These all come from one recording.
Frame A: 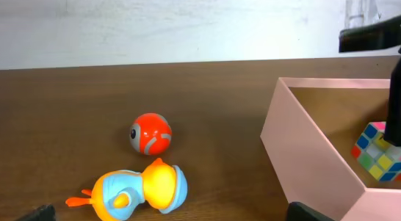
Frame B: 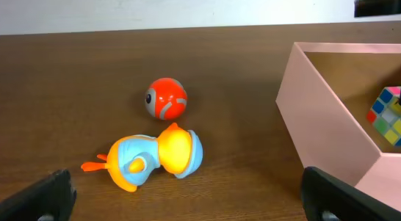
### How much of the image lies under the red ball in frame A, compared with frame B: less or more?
less

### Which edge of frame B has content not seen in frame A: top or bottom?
bottom

